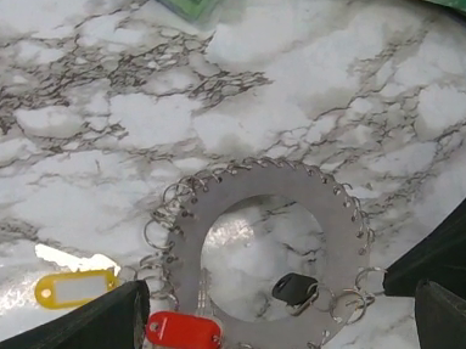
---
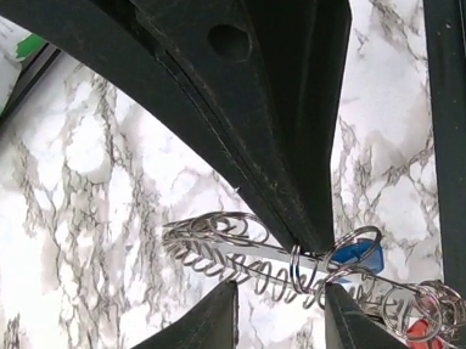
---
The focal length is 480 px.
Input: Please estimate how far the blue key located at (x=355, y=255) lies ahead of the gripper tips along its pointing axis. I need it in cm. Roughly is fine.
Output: Measured along the approach axis, the fingertips are short of the blue key located at (x=355, y=255) by 2 cm.
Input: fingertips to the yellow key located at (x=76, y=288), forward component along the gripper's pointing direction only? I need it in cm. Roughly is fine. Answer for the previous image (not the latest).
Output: Along the gripper's pointing direction, the yellow key located at (x=76, y=288) lies ahead of the fingertips by 9 cm.
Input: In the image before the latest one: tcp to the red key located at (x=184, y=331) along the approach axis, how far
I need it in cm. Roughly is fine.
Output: Along where the gripper points, the separation between its tips and the red key located at (x=184, y=331) is 6 cm.
